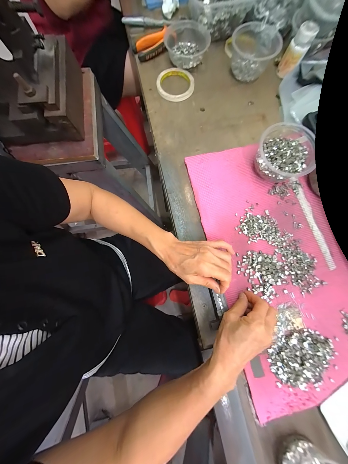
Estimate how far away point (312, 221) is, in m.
0.33
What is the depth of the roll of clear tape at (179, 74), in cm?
41.1
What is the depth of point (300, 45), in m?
0.36
